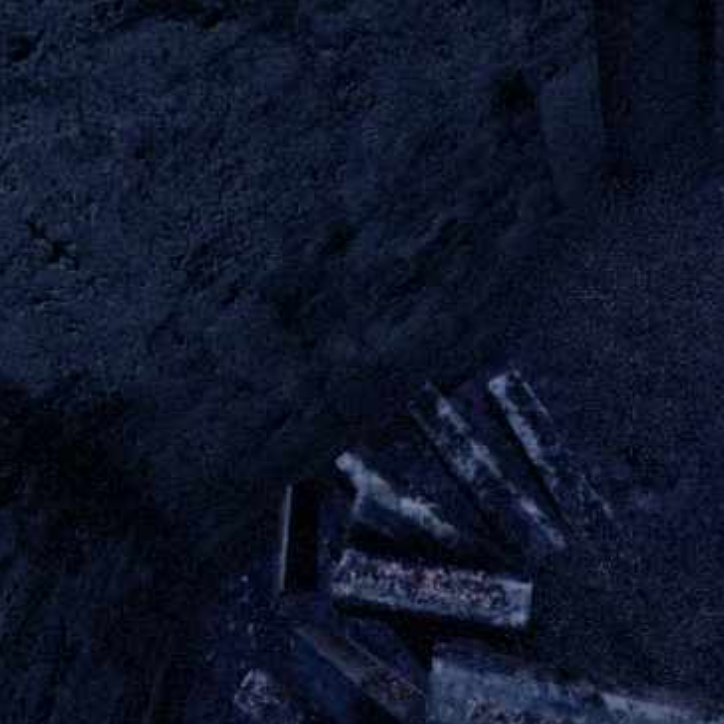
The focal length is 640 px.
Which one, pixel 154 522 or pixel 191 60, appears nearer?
pixel 191 60

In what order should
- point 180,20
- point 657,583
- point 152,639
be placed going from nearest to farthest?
1. point 180,20
2. point 657,583
3. point 152,639

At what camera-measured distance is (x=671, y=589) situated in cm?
231

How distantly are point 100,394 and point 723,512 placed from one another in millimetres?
2513

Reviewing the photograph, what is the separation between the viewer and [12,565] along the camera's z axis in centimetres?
220

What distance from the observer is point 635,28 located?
118 inches

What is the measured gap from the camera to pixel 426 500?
2887 millimetres

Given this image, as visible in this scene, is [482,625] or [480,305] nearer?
[482,625]

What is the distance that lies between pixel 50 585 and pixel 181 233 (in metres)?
1.36

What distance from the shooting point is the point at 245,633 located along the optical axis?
9.95 feet

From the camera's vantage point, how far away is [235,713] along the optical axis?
111 inches

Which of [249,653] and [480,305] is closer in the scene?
[249,653]

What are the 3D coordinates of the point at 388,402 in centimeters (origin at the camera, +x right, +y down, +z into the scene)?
(13, 20, 330)

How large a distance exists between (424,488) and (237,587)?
1042 mm

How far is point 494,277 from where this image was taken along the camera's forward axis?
328 centimetres

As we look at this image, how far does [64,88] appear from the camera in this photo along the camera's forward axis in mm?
1843

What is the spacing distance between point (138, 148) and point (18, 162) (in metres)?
0.36

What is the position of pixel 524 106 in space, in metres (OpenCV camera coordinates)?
(0.74, -1.17, 2.85)

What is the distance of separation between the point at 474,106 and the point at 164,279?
1506mm

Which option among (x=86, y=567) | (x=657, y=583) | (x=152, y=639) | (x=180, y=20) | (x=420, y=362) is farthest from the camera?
(x=420, y=362)

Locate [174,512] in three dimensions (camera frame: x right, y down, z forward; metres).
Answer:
(-0.84, 0.66, 2.87)

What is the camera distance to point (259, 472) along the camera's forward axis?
3.04 metres

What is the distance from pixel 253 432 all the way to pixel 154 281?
2.96 ft
